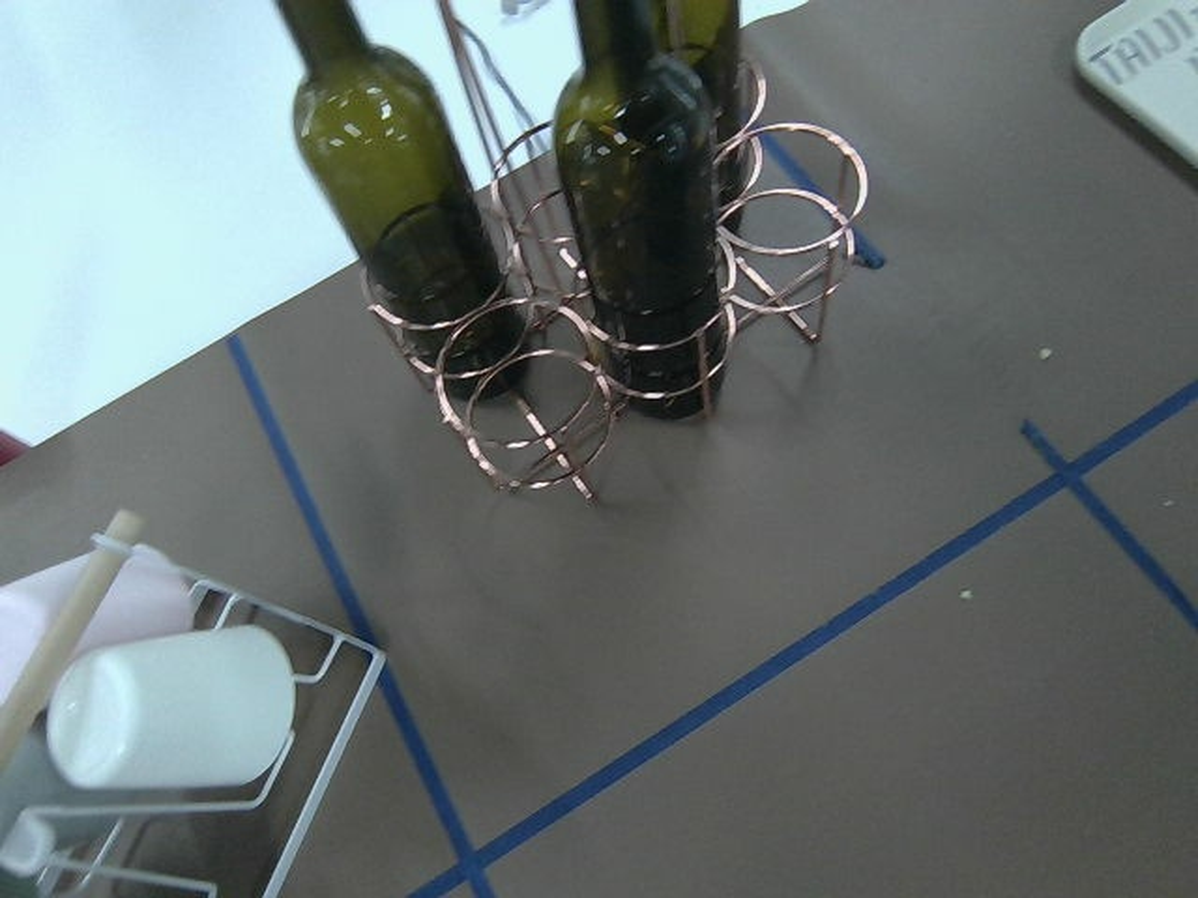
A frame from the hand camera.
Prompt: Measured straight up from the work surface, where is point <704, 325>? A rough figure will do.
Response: 0.08 m.

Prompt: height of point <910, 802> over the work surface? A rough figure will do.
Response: 0.00 m.

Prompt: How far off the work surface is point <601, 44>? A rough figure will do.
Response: 0.24 m.

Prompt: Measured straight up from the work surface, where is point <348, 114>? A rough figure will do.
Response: 0.22 m.

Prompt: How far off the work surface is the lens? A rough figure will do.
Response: 0.50 m.

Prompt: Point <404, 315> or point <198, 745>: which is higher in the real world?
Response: Point <198, 745>.

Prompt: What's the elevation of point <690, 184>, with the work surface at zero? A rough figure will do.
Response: 0.18 m.

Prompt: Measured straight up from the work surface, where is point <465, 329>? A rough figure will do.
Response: 0.07 m.

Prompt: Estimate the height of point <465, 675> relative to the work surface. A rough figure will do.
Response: 0.00 m.

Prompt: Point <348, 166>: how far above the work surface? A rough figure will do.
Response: 0.20 m.

